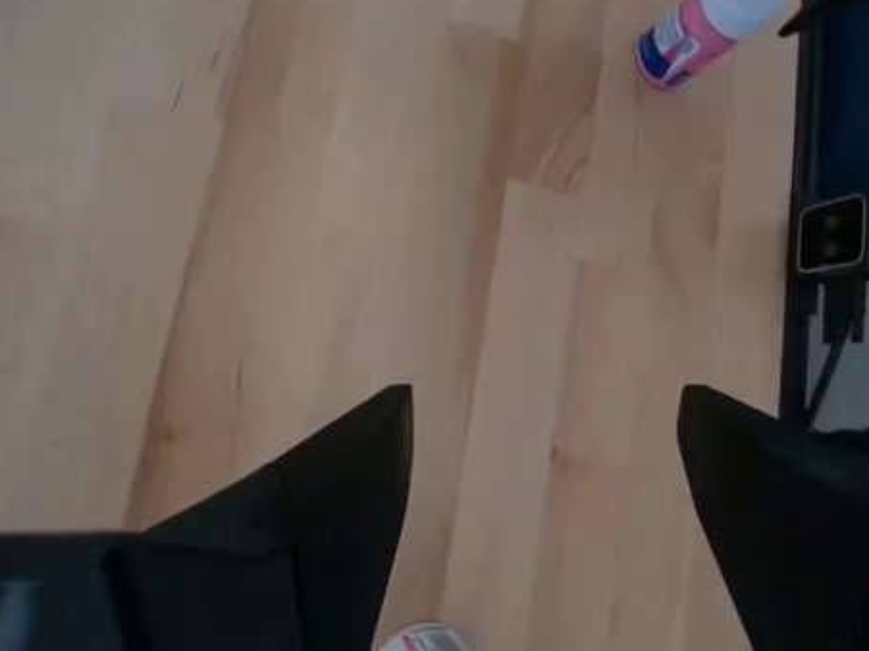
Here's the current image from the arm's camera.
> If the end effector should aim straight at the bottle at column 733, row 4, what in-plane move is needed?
right 10.6 cm, up 9.3 cm
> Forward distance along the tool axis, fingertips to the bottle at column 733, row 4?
24.2 cm
